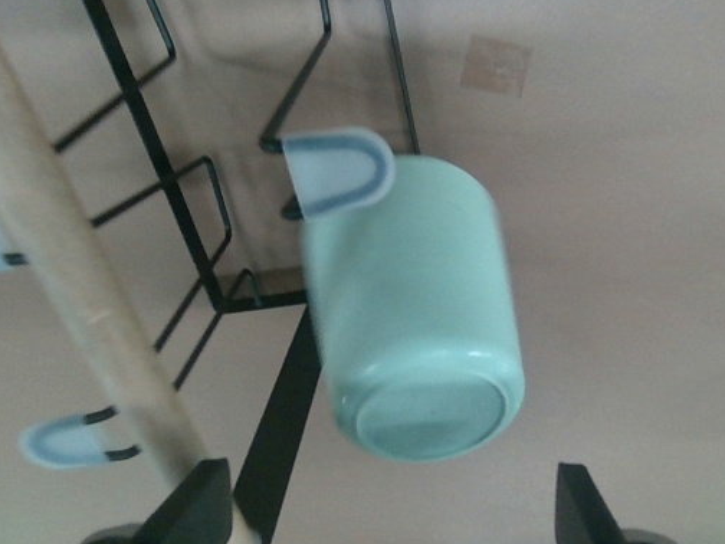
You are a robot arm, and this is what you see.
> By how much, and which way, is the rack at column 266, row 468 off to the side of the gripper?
left by 46 millimetres
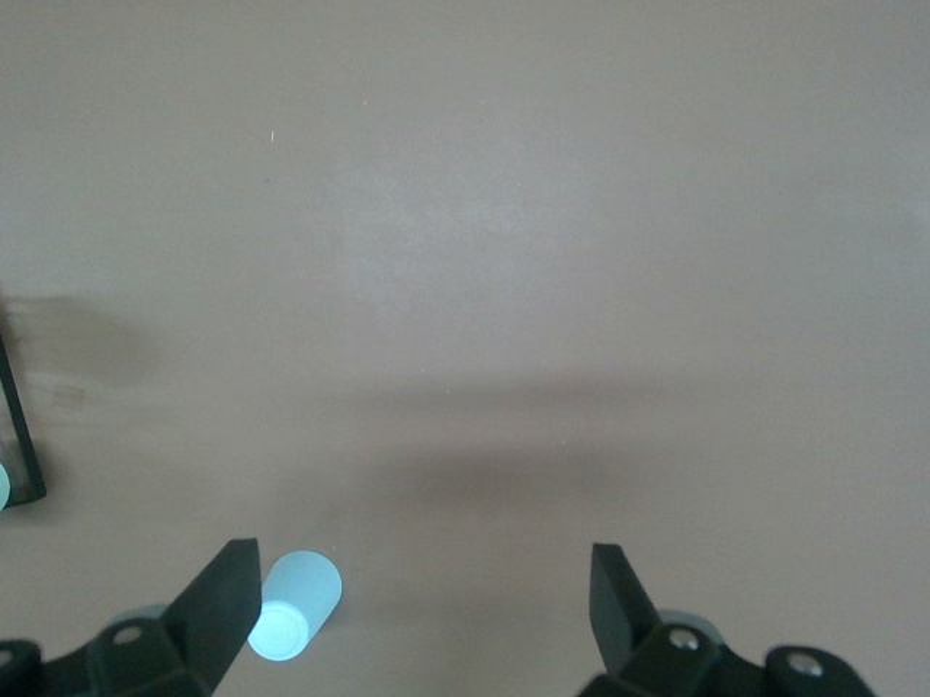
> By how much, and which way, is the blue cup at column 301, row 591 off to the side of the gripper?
left by 140 millimetres
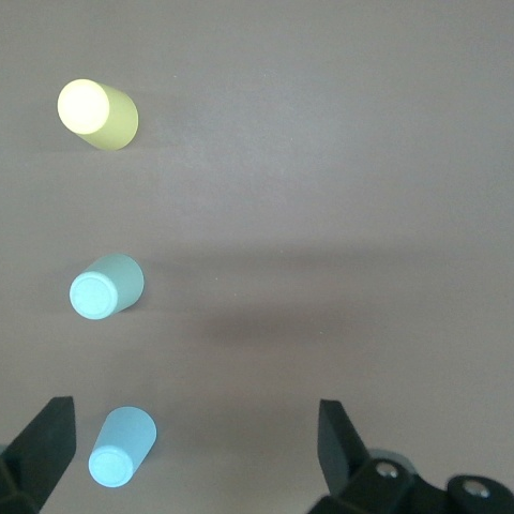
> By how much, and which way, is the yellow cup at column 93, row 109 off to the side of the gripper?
left by 128 millimetres
